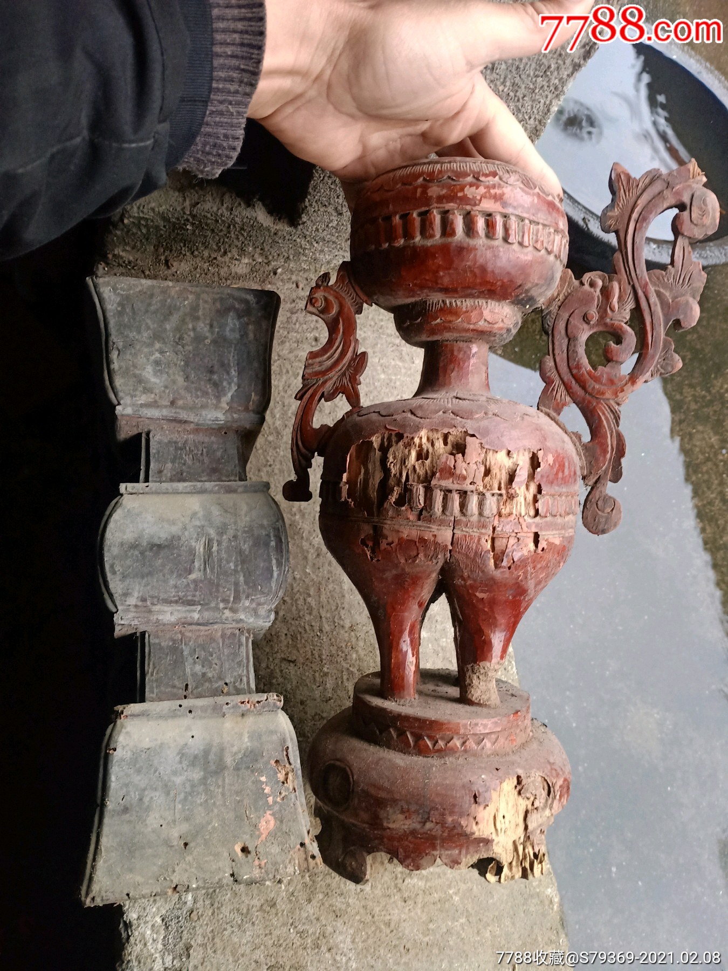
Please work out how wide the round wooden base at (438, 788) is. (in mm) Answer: It measures about 114 mm.
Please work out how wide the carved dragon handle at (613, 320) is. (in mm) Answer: It measures about 71 mm.
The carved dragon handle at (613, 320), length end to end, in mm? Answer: around 184 mm
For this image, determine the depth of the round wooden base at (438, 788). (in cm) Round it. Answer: 45 cm or so.
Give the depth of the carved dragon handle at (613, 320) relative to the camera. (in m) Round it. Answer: The depth is 0.53 m.
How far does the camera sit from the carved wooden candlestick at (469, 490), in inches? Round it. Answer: I'd say 18 in.
